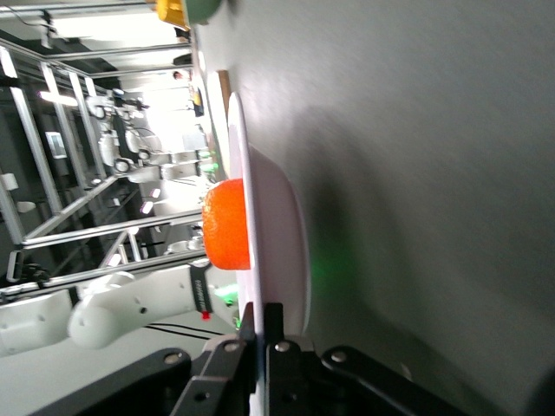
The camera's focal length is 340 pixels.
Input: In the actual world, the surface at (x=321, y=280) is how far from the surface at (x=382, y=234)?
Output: 10 cm
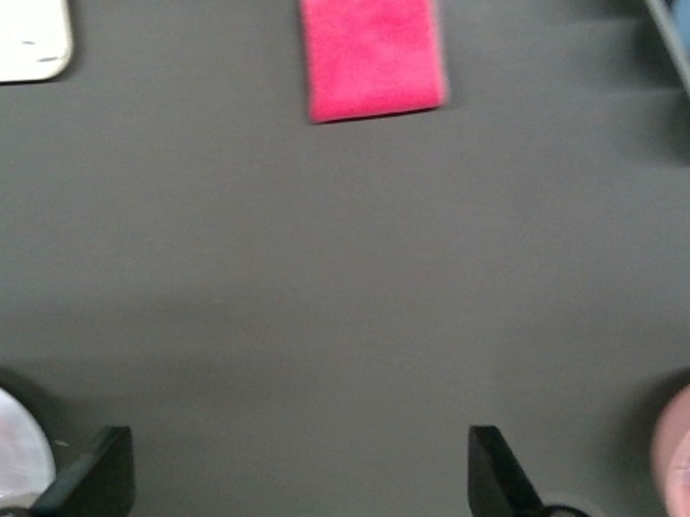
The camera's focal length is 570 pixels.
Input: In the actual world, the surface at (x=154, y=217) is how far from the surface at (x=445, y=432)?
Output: 37 cm
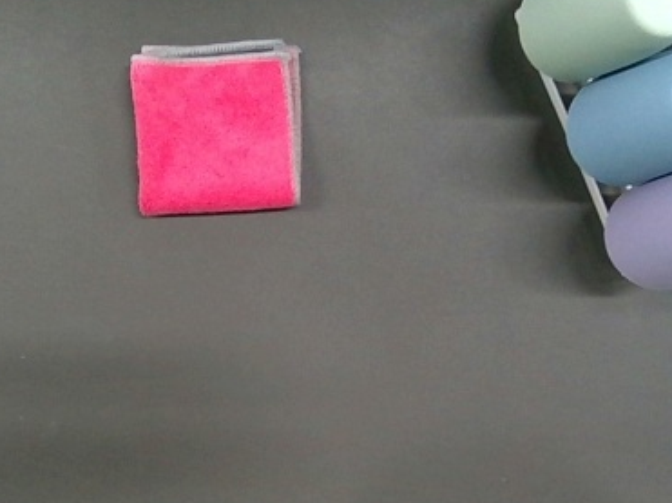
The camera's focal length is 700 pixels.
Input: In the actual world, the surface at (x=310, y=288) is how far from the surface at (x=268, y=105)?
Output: 14 cm
